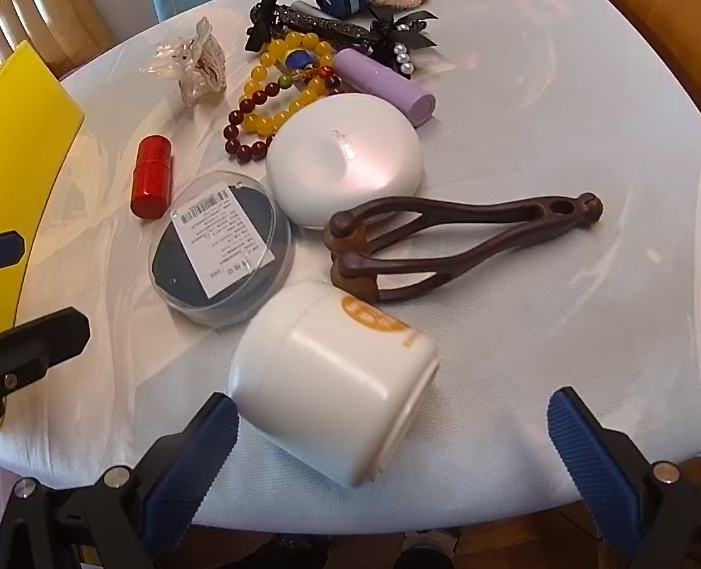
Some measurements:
### Quick one: the white jar near column 330, row 382 or pixel column 246, row 499, which is farther out from the camera?
Pixel column 246, row 499 is further away.

### how far away is pixel column 93, row 278 from the camera in this shot
No need to be exact.
Somewhere near 22 cm.

### what is distance between the white jar near column 330, row 382 and pixel column 328, row 215
No need to be exact.
approx 9 cm

### What's the depth to pixel column 328, row 215? No need to be exact.
Its depth is about 17 cm.

### Which is the closer of the two, pixel column 181, row 84 or pixel column 427, row 325?
Pixel column 427, row 325 is the nearer one.

### Depth reading at pixel column 488, row 112? No need to be exact.
Roughly 20 cm.

### Tell me the distance from the viewpoint to pixel column 584, row 120. No need to be exact.
Somewhere near 18 cm.

### Give an estimate of the distance between pixel column 427, row 325 and pixel column 246, row 499. No need to be exact.
They're about 11 cm apart.

